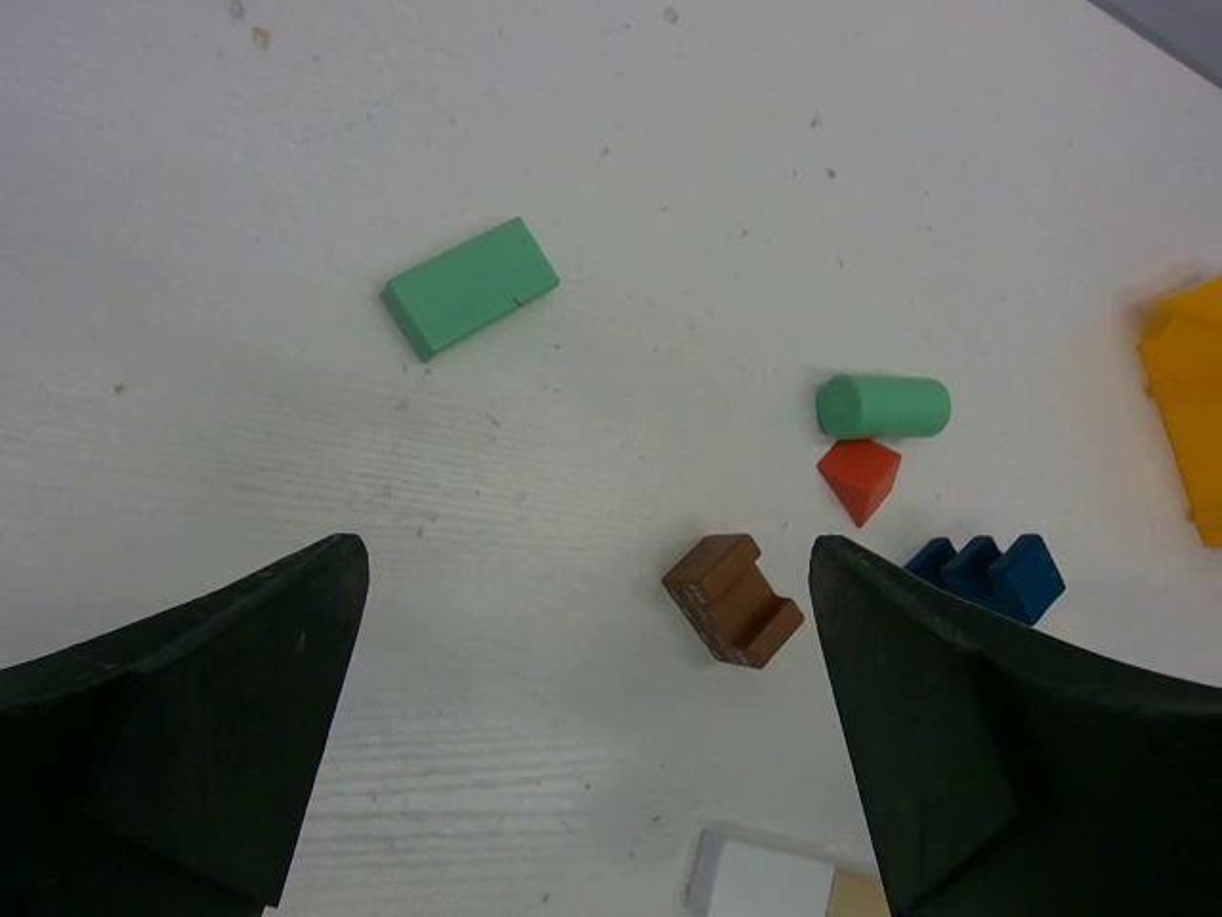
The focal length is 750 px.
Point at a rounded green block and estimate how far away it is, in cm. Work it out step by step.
Pixel: (860, 405)
Edge pixels: (884, 377), (884, 436)
Apparent span = 436 - 377 = 59 px
True span ≈ 2.7 cm
Depth = focal length · true span / apparent span = 750 · 2.7 / 59 = 34.3 cm
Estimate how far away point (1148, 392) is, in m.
0.493
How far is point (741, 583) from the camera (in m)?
0.295
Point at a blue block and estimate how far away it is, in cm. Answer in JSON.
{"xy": [1028, 583], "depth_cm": 32.1}
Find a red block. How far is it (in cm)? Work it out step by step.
Pixel: (860, 469)
Edge pixels: (832, 449), (885, 496)
Apparent span = √((885 - 832)² + (496 - 449)²) = 71 px
True span ≈ 3.3 cm
Depth = focal length · true span / apparent span = 750 · 3.3 / 71 = 34.9 cm
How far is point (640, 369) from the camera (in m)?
0.313
